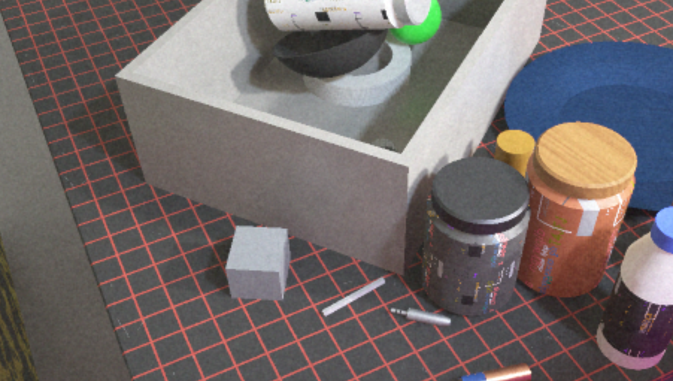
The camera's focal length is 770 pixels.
Operator: How do the block near (258, 263) and the bottle near (652, 290) compare, which is closer to the camera? Answer in JSON.
Robot: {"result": "bottle"}
Operator: By how much does the camera's distance to the plate near (642, 106) exceed its distance to point (667, 238), in centimetres? Roughly is fine. Answer in JSON.
Robot: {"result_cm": 29}
Operator: In this photo, does point (506, 18) lie less than 120 cm from the point the shot was taken from? Answer in JSON.
Robot: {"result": true}
Operator: Checking: how far is point (191, 136) from my camera right now, in centimetres? Roughly is fine. Answer in JSON.
Robot: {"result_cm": 64}
Operator: I need the depth offset of point (366, 5) relative to point (454, 172), please. [centimetres] Roughly is fine. Answer in JSON.
Robot: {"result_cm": 12}
